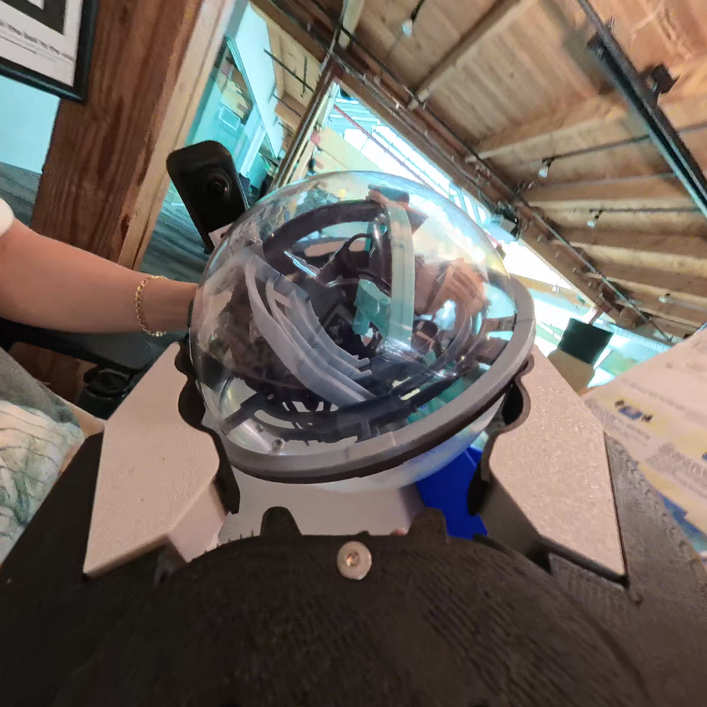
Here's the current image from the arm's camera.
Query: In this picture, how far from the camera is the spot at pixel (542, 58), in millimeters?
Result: It's about 2952 millimeters away.
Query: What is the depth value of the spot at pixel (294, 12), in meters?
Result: Its depth is about 4.112 meters.
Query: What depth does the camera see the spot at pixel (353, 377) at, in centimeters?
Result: The camera is 10.5 centimeters from the spot at pixel (353, 377).
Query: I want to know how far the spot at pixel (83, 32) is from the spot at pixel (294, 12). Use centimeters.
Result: Somewhere around 550.7 centimeters.
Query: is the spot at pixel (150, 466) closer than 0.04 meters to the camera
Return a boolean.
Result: false
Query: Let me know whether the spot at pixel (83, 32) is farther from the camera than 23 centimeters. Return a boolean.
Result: true
